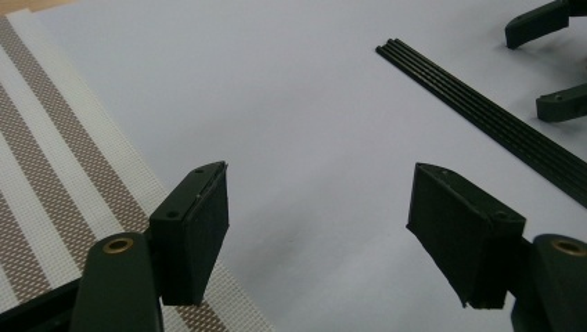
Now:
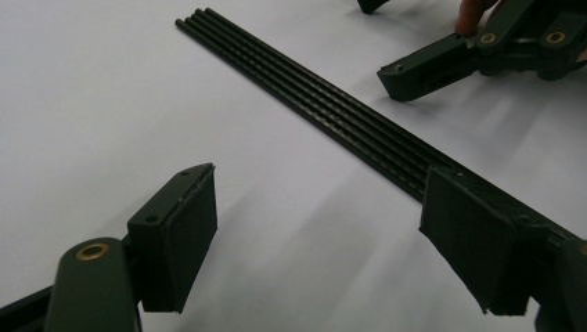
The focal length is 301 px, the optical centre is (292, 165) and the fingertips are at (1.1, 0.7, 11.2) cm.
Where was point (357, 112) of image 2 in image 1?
[516, 126]
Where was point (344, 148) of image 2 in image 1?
[506, 150]
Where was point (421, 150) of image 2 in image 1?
[570, 159]
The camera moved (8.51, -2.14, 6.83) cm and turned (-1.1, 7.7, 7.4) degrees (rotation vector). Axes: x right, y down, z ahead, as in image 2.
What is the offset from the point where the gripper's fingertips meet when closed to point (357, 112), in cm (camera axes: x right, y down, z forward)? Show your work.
In image 1: (516, 126)
Lens distortion: small
Without the rotation = (516, 126) rotated by (1.1, -7.7, -7.4) degrees = (453, 100)
Parallax in x = 453 - 357 = 96 px
Pixels from centre = 453 - 292 = 161 px
Depth = (focal length * move right - pixels from centre * move ahead) / parallax = (301 * 8.51 - 161 * 6.83) / 96 = (2561.51 - 1099.63) / 96 = 1461.88 / 96 = 15.2 cm
Right of the camera = (x - centre x) * depth / focal length = (357 - 292) * 15.2 / 301 = 3.3 cm
Down from the camera = (y - centre y) * depth / focal length = (112 - 165) * 15.2 / 301 = -2.7 cm
From the fingertips = (right, down, depth) - fingertips = (3.3, -2.7, 15.2) - (1.1, 0.7, 11.2) = (2.2, -3.4, 4.0) cm
Between the fingers? no
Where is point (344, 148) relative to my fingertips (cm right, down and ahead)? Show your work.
In image 1: (506, 150)
Lens distortion: small
Without the rotation = (506, 150) rotated by (1.1, -7.7, -7.4) degrees = (447, 123)
Parallax in x = 447 - 344 = 103 px
Pixels from centre = 447 - 292 = 155 px
Depth = (focal length * move right - pixels from centre * move ahead) / parallax = (301 * 8.51 - 155 * 6.83) / 103 = (2561.51 - 1058.65) / 103 = 1502.86 / 103 = 14.6 cm
Right of the camera = (x - centre x) * depth / focal length = (344 - 292) * 14.6 / 301 = 2.5 cm
Down from the camera = (y - centre y) * depth / focal length = (148 - 165) * 14.6 / 301 = -0.8 cm
From the fingertips = (right, down, depth) - fingertips = (2.5, -0.8, 14.6) - (1.1, 0.7, 11.2) = (1.4, -1.5, 3.4) cm
Between the fingers? no
